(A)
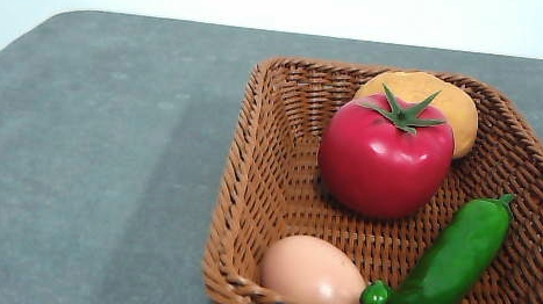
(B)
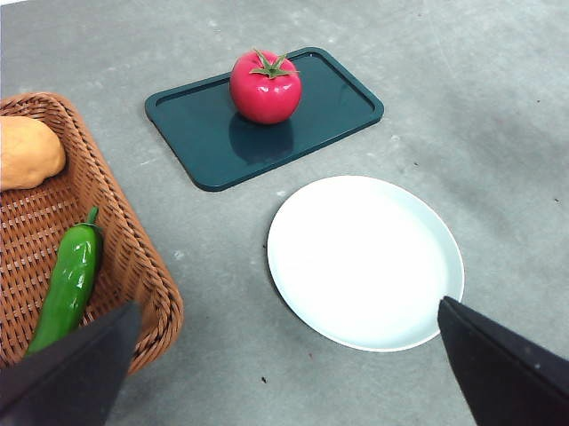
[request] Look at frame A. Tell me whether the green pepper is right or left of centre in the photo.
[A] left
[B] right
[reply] B
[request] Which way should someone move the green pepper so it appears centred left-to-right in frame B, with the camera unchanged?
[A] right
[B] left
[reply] A
